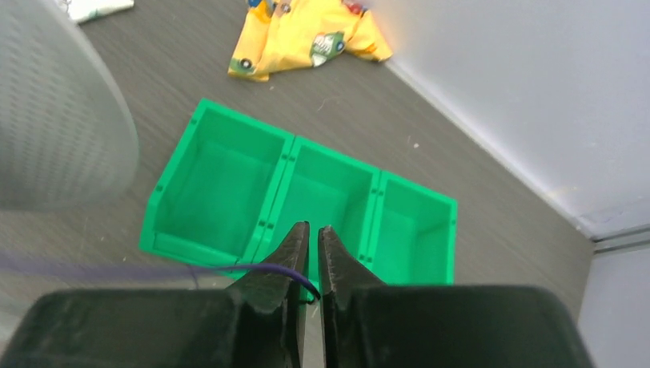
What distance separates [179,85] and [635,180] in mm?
739

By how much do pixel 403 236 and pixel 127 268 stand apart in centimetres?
36.8

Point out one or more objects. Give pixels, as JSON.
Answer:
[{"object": "cable", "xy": [273, 268]}]

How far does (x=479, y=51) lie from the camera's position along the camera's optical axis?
578mm

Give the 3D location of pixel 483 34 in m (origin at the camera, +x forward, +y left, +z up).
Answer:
(0.556, -0.253, 0.237)

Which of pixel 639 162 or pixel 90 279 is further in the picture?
pixel 639 162

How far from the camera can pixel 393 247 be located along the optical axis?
509mm

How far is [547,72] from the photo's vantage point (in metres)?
0.541

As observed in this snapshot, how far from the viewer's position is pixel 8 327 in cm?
3.2

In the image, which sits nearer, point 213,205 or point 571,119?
point 213,205

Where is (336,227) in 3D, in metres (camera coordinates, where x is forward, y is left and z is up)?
(0.486, -0.016, -0.061)

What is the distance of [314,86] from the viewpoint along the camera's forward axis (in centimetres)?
57.7

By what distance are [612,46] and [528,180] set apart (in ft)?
0.870

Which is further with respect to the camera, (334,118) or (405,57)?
(405,57)

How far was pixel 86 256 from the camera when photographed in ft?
1.232

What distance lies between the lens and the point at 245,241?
1.431 ft

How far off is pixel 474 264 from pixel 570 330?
57.0 cm

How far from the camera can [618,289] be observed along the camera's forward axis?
1.931ft
